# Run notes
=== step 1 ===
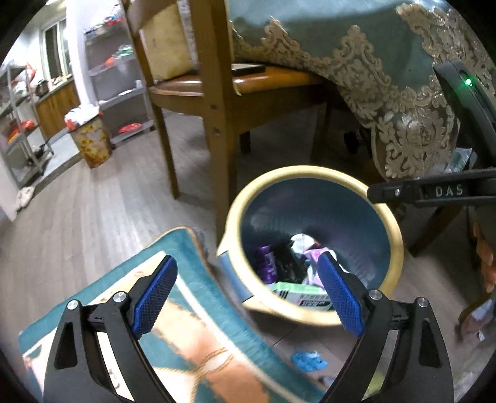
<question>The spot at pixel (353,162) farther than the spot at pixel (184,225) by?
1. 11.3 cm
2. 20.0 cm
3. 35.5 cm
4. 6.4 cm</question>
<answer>2. 20.0 cm</answer>
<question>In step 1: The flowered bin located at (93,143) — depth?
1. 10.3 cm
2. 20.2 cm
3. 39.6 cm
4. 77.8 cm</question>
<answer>4. 77.8 cm</answer>
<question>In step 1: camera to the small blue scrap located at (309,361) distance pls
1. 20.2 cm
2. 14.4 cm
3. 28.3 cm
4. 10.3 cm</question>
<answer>3. 28.3 cm</answer>
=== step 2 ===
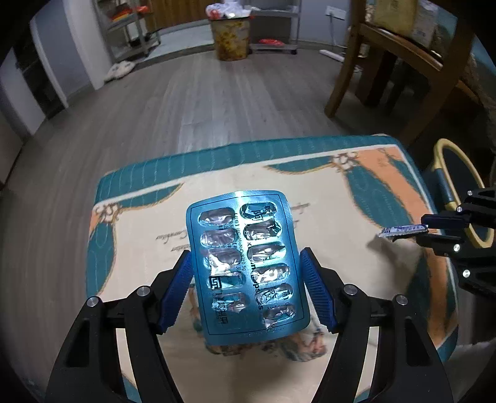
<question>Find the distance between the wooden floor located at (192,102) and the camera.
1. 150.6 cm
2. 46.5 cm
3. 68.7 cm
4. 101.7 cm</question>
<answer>3. 68.7 cm</answer>
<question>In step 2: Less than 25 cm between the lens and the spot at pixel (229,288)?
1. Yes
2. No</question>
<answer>1. Yes</answer>
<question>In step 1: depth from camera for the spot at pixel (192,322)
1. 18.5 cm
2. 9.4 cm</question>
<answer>1. 18.5 cm</answer>
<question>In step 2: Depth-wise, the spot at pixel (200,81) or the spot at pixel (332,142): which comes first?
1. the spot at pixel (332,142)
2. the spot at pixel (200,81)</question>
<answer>1. the spot at pixel (332,142)</answer>
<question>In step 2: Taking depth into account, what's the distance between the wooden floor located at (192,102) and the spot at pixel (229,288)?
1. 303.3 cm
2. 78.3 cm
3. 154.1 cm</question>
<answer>2. 78.3 cm</answer>
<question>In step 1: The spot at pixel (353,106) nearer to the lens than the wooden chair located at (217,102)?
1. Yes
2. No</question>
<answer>2. No</answer>
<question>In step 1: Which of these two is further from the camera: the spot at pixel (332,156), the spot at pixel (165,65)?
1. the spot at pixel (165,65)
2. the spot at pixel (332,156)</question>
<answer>2. the spot at pixel (332,156)</answer>
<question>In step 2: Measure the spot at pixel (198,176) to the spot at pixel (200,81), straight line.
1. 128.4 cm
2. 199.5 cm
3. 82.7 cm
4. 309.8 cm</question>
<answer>3. 82.7 cm</answer>
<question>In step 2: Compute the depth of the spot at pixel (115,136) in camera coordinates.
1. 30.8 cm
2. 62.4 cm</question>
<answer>2. 62.4 cm</answer>
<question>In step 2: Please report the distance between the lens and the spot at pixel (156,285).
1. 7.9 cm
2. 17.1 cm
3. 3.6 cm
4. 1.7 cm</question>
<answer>1. 7.9 cm</answer>
